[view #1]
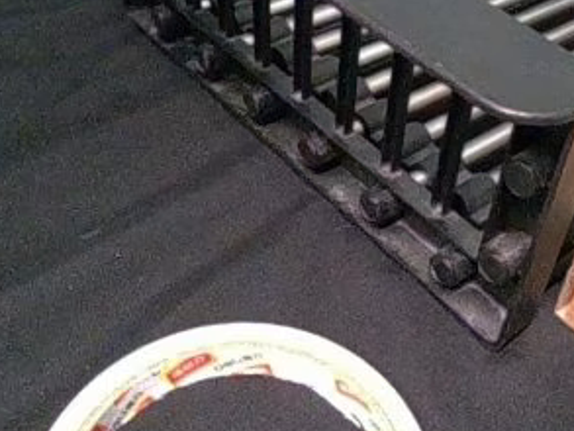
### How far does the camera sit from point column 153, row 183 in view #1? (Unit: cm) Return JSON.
{"result_cm": 26.6}

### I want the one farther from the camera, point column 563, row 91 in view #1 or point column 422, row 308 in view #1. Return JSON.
{"result": "point column 422, row 308 in view #1"}

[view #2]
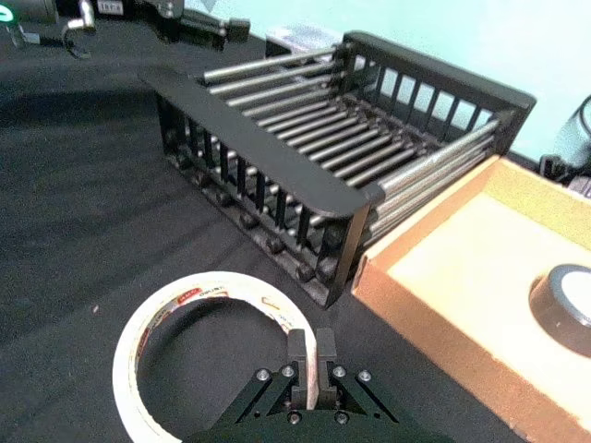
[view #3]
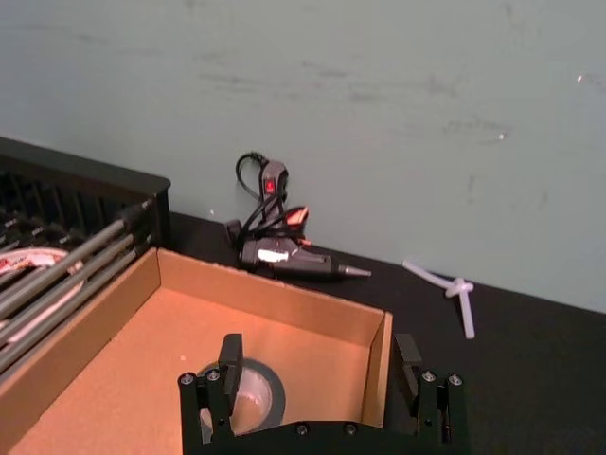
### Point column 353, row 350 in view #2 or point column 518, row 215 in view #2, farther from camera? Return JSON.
{"result": "point column 518, row 215 in view #2"}

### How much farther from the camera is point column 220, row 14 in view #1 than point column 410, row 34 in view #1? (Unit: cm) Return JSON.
{"result_cm": 12.3}

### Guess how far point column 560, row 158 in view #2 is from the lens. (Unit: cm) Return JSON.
{"result_cm": 37.6}

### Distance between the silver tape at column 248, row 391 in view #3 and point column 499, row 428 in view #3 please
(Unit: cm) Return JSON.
{"result_cm": 17.3}

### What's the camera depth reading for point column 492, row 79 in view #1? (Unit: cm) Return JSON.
{"result_cm": 15.6}

